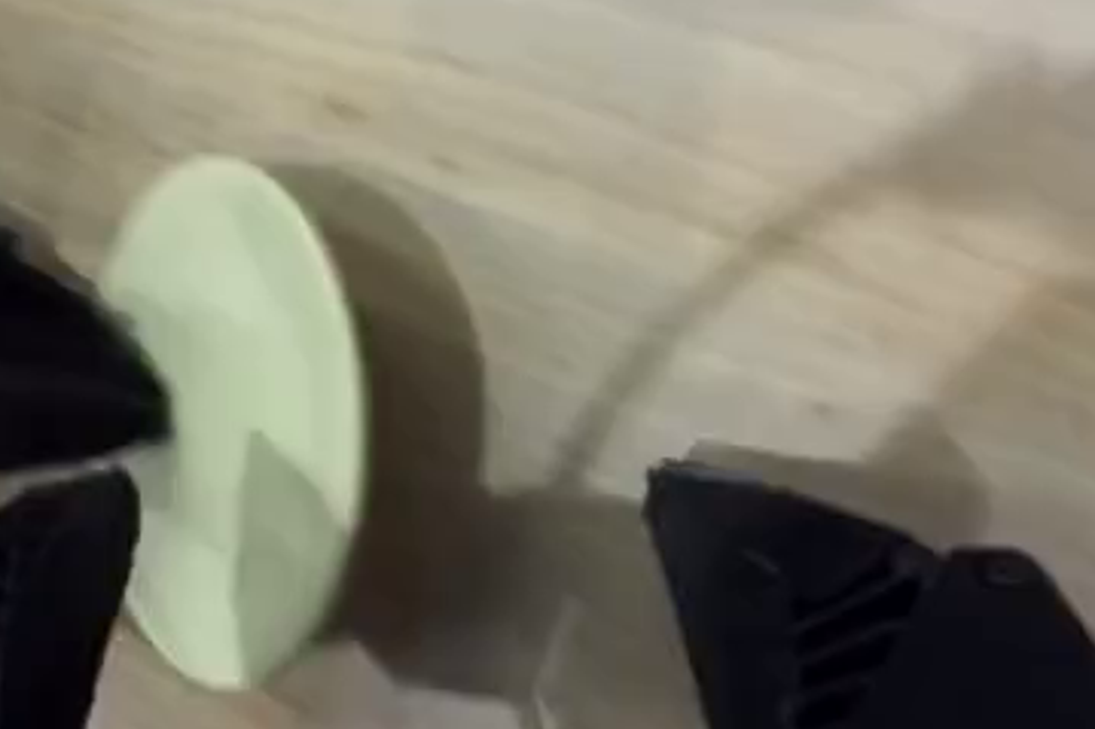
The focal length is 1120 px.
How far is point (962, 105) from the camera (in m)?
0.19
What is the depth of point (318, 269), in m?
0.22
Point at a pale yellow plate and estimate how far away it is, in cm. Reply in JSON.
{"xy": [221, 282], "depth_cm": 25.0}
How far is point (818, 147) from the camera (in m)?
0.20
